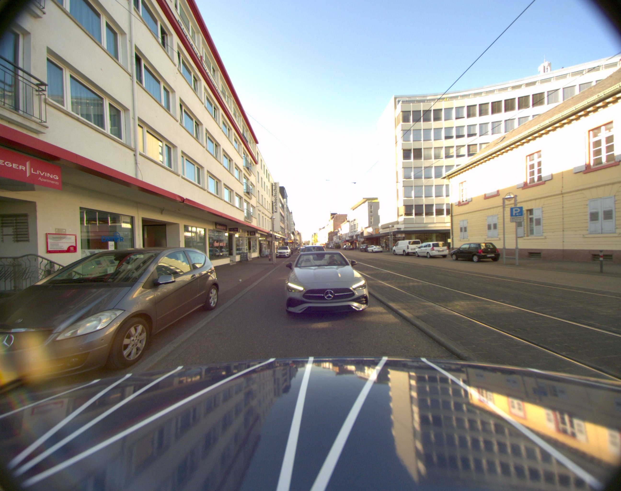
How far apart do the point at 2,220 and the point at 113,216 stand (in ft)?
7.70

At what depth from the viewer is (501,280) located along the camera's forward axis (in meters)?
8.85

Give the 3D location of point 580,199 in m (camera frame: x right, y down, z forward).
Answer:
(16.14, -2.90, 13.08)

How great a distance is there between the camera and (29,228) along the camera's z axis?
518cm

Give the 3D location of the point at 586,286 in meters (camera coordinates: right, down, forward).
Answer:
(9.74, 1.35, 7.72)

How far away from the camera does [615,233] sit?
11668mm

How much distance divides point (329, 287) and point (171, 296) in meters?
2.88

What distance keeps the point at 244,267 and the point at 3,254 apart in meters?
12.8

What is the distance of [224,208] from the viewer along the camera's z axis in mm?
17513

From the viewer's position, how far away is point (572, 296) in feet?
19.7

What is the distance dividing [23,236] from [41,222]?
44 centimetres

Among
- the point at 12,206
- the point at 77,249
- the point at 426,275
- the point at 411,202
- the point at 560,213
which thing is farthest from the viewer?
the point at 411,202

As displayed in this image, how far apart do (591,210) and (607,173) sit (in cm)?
202

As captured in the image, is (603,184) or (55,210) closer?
(55,210)

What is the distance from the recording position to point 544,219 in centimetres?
1510

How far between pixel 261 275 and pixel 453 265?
13.3m

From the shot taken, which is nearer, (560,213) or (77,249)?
(77,249)

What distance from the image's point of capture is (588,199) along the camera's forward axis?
12.7 metres

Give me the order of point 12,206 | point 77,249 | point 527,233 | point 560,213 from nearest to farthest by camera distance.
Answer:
point 12,206
point 77,249
point 560,213
point 527,233

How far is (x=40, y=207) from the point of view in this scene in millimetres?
5331

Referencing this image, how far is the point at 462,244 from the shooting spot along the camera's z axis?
914 inches

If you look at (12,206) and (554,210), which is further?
(554,210)

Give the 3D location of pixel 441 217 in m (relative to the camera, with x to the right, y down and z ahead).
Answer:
(22.05, -5.23, 36.98)
